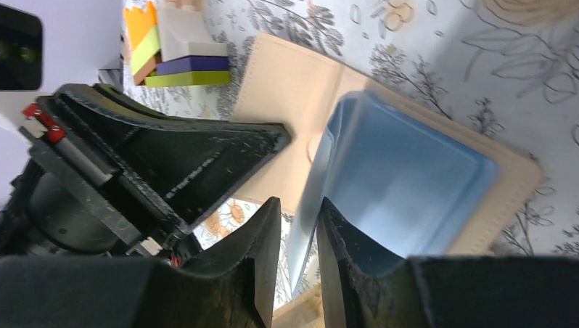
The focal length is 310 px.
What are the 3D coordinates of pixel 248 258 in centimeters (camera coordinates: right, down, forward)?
(-1.0, 2.3, 7.6)

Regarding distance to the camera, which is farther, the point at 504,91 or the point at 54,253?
the point at 54,253

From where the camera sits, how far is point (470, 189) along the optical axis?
12.6 centimetres

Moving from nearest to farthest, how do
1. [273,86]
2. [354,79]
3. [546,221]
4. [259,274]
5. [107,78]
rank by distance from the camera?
[259,274]
[546,221]
[354,79]
[273,86]
[107,78]

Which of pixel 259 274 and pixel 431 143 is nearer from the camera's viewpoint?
pixel 259 274

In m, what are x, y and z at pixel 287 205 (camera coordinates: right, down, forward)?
(-0.001, 0.028, 0.213)

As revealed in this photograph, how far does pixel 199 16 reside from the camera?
0.835 feet

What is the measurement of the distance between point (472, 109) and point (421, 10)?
4.7cm

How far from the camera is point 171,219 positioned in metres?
0.17

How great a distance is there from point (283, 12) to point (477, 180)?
14.2 centimetres

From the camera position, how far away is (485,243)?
129mm

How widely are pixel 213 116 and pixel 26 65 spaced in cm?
12.7

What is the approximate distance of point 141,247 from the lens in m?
0.16

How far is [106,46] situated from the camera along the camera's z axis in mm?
507

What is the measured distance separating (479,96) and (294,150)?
107 millimetres

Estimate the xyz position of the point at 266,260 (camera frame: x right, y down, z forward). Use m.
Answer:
(-0.007, 0.029, 0.095)

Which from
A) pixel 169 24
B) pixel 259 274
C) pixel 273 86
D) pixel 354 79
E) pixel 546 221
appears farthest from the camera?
pixel 169 24

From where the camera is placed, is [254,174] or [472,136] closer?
[472,136]

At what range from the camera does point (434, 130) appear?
0.436ft

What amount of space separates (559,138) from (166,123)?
17.9 cm

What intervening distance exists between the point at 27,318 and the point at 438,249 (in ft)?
0.48

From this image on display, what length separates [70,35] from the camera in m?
0.47

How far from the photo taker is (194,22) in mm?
248
